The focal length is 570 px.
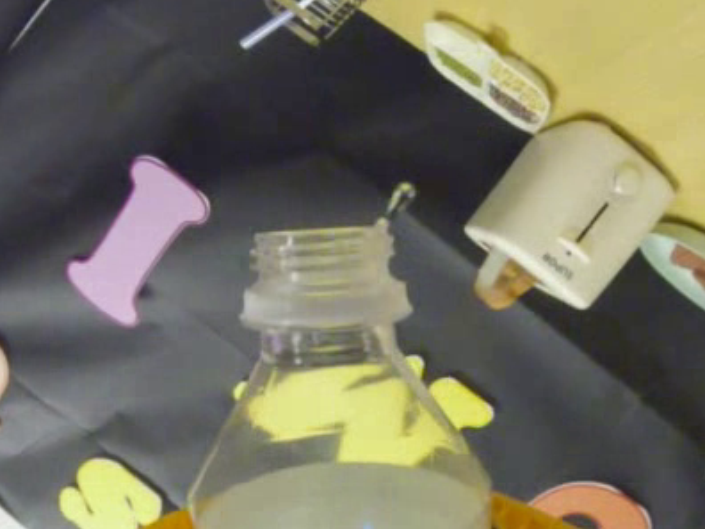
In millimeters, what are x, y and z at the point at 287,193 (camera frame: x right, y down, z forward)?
(-98, -124, 861)

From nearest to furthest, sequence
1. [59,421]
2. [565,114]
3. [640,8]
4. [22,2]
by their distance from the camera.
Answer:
1. [640,8]
2. [565,114]
3. [22,2]
4. [59,421]

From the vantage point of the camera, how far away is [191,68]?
83.2 cm

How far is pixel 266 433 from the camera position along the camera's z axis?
0.335 ft

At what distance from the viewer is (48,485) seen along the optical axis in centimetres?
104.5

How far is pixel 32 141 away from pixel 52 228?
18.4 cm

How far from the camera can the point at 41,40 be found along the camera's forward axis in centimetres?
82.9

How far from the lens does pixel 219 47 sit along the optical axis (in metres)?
0.82

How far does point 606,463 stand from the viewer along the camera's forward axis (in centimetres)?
84.3

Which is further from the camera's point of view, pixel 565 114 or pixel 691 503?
pixel 691 503

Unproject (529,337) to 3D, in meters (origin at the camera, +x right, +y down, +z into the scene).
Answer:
(0.262, 0.125, 0.817)

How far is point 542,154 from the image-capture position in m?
0.53

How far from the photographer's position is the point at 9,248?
933 mm

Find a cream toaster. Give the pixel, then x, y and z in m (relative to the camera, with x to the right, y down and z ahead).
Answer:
(567, 214), at (0.198, -0.052, 0.502)

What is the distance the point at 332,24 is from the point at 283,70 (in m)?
0.26

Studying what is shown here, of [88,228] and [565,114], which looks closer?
[565,114]

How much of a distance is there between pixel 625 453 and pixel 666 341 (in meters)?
0.23

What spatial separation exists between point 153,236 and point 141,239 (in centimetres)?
2.5

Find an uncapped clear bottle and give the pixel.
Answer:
(346, 526)
